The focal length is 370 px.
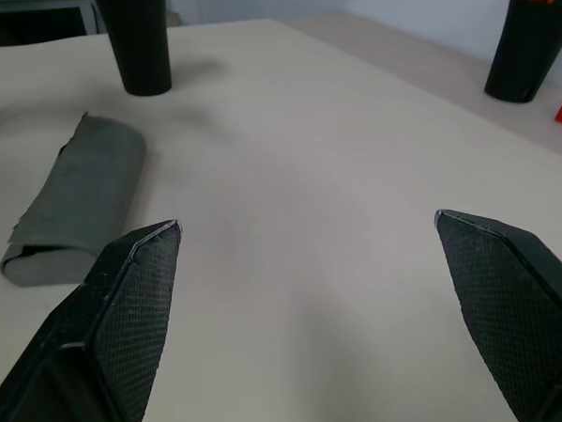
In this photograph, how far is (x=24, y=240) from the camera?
21.4cm

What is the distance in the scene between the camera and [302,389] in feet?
0.594

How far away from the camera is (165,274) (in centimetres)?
8.7

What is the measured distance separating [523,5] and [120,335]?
0.533 m

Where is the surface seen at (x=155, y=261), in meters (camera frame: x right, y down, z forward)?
(-0.027, 0.011, 0.080)

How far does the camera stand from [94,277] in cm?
6.5

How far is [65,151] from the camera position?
0.281m

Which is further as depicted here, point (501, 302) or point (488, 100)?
point (488, 100)

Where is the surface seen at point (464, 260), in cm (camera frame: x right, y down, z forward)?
(4.3, 1.2, 8.7)

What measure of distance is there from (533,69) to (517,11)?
0.071 metres

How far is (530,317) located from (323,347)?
0.473 ft

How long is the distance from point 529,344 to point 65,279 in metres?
0.240

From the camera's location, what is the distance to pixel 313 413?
0.564ft

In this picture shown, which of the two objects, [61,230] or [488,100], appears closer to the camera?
[61,230]

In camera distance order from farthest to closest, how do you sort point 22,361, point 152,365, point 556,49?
1. point 556,49
2. point 152,365
3. point 22,361

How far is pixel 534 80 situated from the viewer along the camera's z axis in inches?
18.29

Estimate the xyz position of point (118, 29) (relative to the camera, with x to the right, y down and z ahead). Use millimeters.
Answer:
(-175, -196, 394)

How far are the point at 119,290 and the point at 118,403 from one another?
1.9 cm

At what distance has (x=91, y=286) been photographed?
0.208 ft

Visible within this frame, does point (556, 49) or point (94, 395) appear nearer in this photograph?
point (94, 395)

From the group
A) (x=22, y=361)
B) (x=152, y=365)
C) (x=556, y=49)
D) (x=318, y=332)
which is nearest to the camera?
(x=22, y=361)

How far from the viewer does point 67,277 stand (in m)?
0.226

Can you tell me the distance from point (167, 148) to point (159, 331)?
0.990ft
